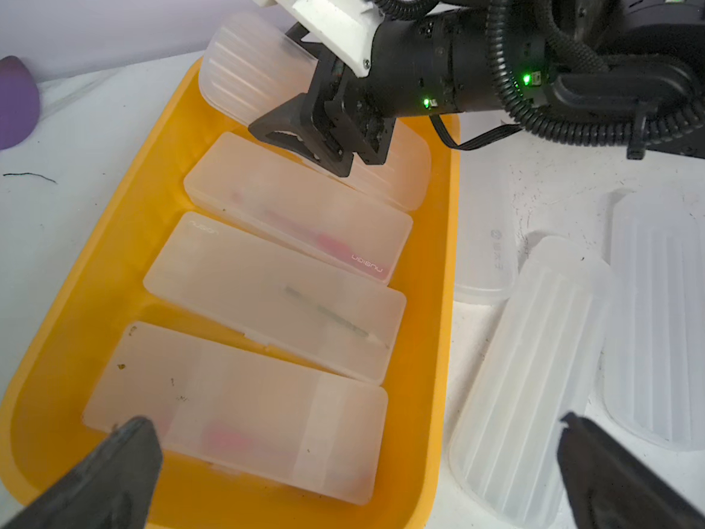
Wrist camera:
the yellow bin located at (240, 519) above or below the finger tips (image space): below
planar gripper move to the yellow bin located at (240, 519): 7.0 centimetres to the left, then 15.9 centimetres down
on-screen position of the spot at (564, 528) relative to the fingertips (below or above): below
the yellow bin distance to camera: 22.7 centimetres
